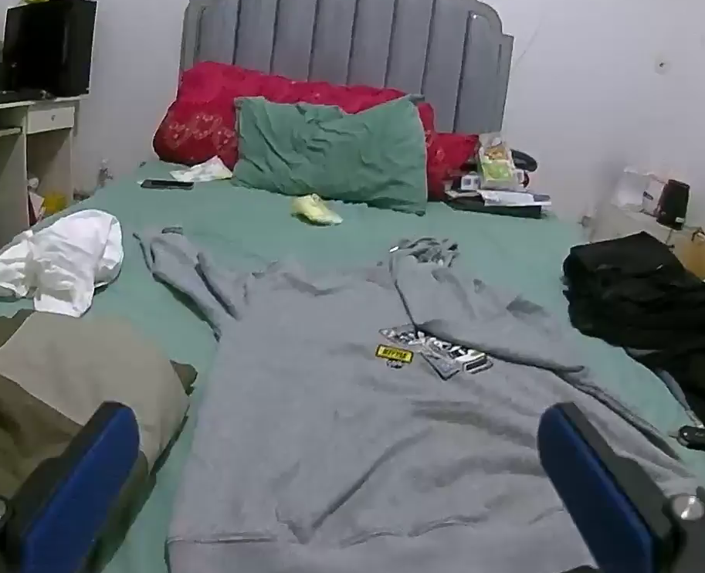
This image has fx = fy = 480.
Q1. Find the grey sweatshirt. Give the pixel, then the depth in m.
A1. [381, 437], 0.49 m

Q2. How far away does pixel [318, 398] sit from the point where this was shot? Answer in a sentence.
A2. It's about 0.53 m away.

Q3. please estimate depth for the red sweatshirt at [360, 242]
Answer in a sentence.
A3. This photo doesn't show any red sweatshirt.

Q4. Distance of pixel [395, 2] from the lens? Answer in a sentence.
A4. It's roughly 1.80 m from the lens.

